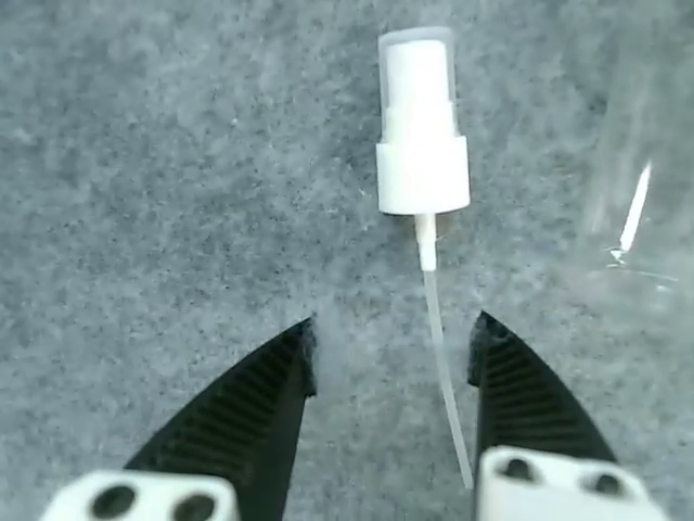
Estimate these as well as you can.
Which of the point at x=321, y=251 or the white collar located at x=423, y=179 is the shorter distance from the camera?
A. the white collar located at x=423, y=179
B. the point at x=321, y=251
A. the white collar located at x=423, y=179

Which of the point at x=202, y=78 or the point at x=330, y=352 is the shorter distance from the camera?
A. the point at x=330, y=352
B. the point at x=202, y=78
B. the point at x=202, y=78

